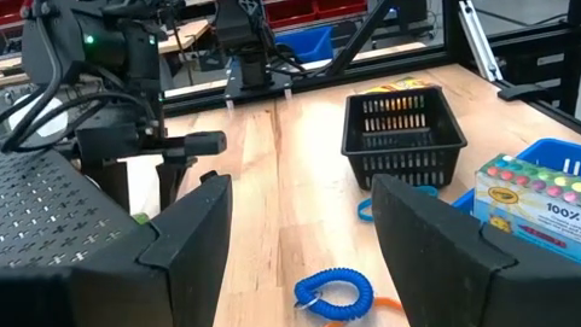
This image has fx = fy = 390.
Depth-wise, along the approach, the blue coil at [350, 311] lies in front of the fingers by 10.8 centimetres.
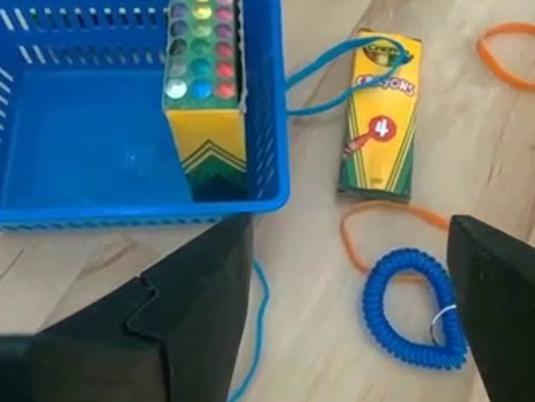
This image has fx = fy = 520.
Depth-wise, along the approach, the blue coil at [406, 260] lies in front of the fingers by 11.8 centimetres.
